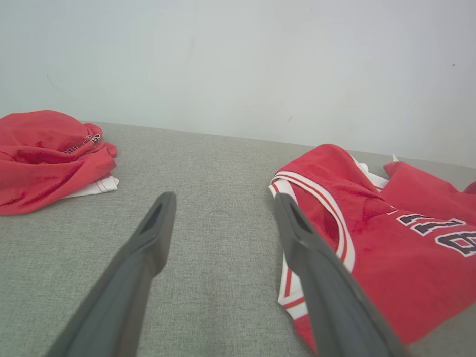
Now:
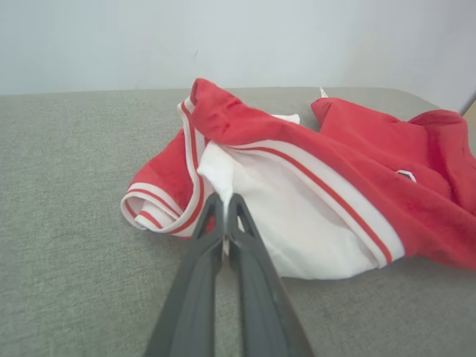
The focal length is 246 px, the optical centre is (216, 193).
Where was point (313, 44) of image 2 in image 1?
[397, 119]
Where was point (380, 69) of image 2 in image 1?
[467, 148]
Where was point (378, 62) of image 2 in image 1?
[464, 141]
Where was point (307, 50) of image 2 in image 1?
[391, 124]
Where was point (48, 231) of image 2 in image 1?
[209, 207]
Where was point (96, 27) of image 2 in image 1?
[224, 92]
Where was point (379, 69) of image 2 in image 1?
[466, 148]
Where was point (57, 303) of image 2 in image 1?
[216, 242]
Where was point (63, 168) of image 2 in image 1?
[213, 177]
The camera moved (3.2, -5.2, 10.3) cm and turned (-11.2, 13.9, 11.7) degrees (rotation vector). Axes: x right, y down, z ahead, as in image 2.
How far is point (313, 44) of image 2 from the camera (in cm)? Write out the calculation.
Same point in image 1: (397, 119)
Lens distortion: too large to triangulate
Depth ~ 57.9 cm
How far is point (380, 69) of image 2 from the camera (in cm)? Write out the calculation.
Same point in image 1: (467, 148)
Lens distortion: too large to triangulate
Depth ~ 70.6 cm
